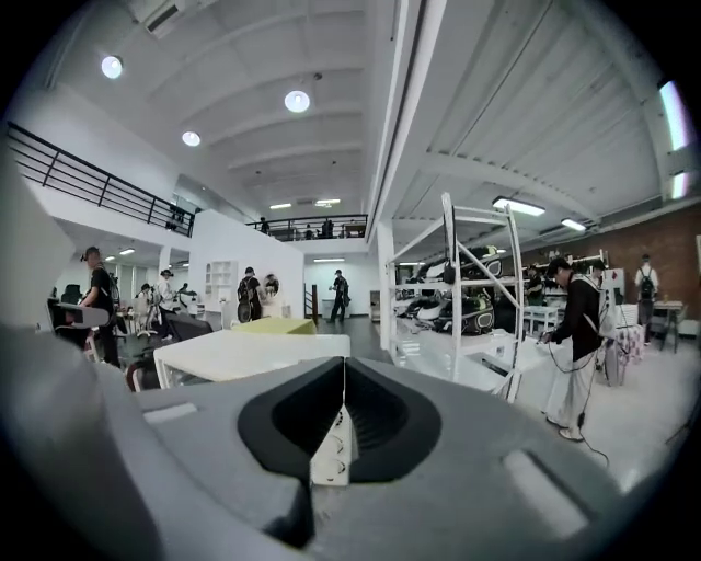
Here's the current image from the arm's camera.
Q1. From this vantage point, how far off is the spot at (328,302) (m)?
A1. 5.42 m

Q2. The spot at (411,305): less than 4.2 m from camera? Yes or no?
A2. yes

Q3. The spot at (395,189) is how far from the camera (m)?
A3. 1.84 m

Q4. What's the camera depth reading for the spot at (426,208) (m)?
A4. 2.81 m

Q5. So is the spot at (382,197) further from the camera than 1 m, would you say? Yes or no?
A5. yes

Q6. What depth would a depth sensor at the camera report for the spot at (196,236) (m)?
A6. 3.84 m

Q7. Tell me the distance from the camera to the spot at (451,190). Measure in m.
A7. 2.14 m

